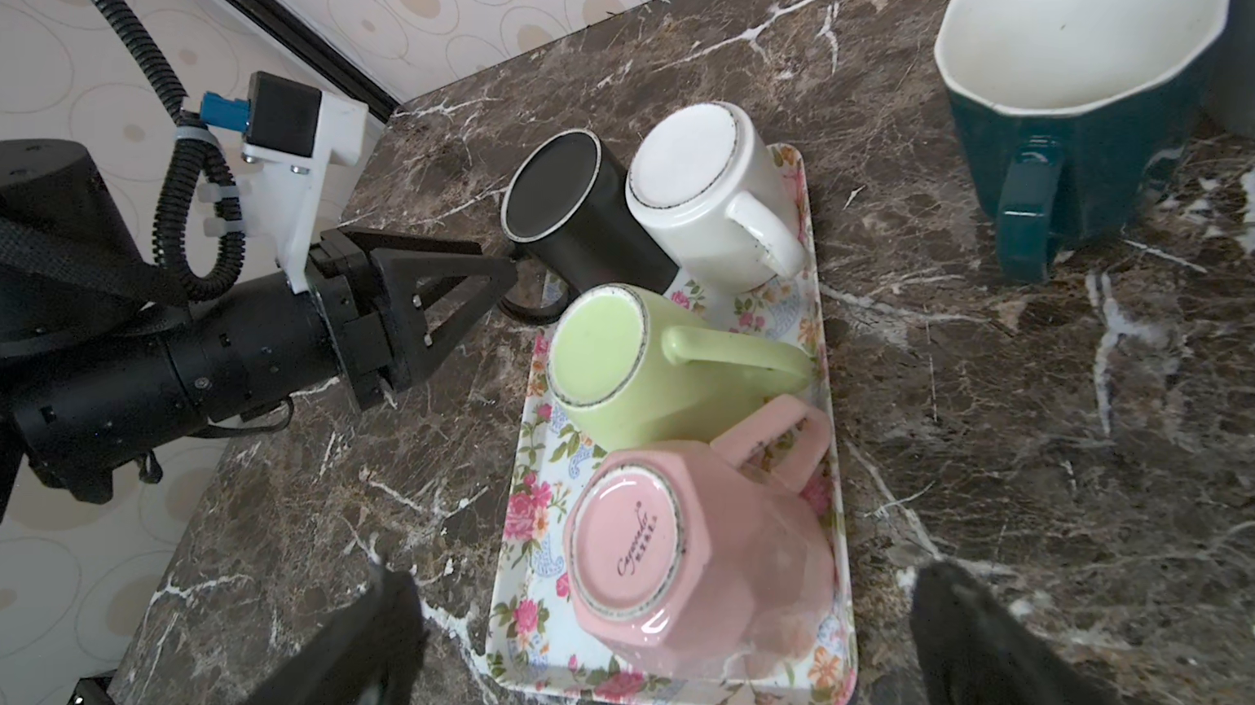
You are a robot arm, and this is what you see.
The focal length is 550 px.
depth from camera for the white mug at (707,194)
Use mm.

284 mm

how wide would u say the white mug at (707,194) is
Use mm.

78 mm

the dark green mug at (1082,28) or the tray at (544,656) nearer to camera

the dark green mug

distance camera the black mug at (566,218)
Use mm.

309 mm

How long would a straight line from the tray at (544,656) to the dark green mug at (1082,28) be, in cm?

39.1 cm

